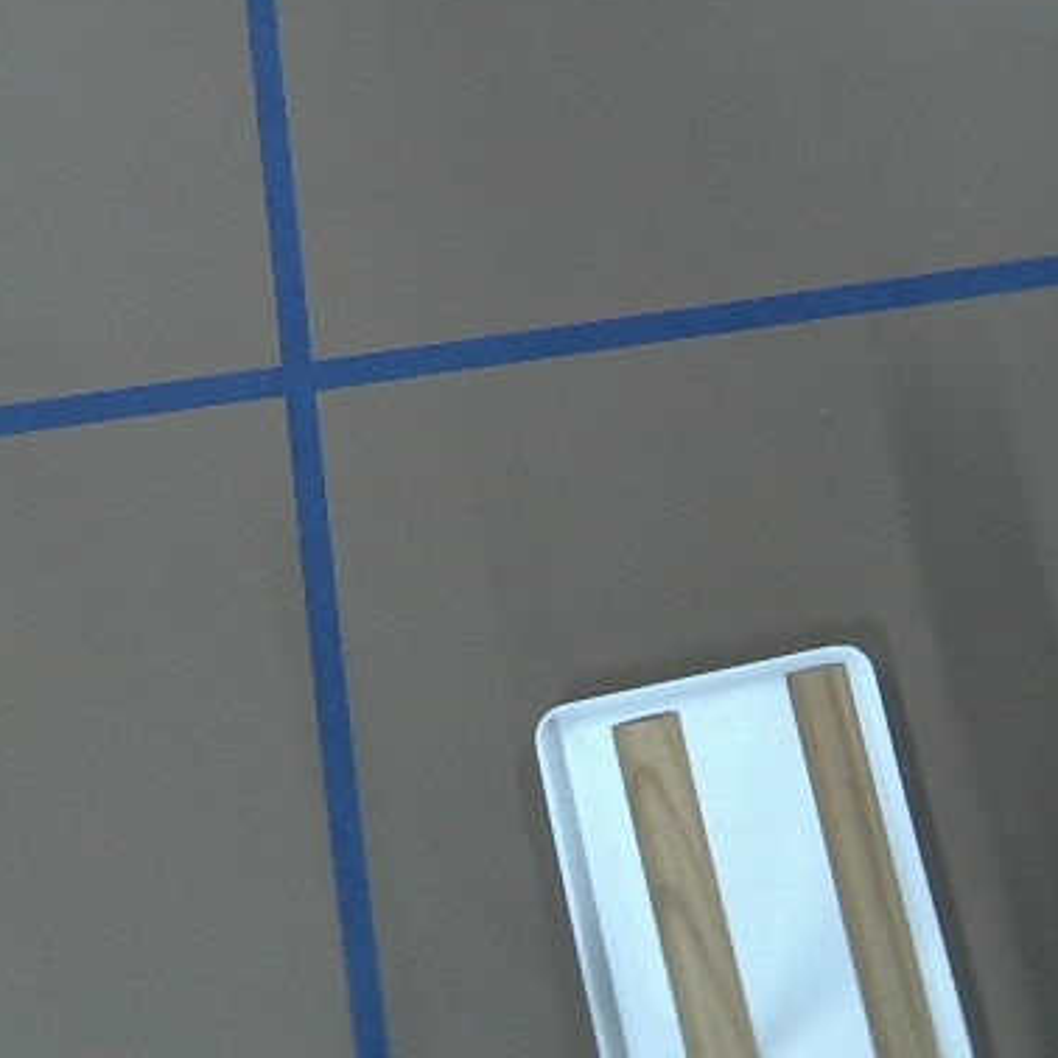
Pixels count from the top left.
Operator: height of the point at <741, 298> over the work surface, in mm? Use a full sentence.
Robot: The point at <741, 298> is 0 mm above the work surface.
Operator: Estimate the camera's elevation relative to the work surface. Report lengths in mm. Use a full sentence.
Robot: The lens's height over the work surface is 414 mm.
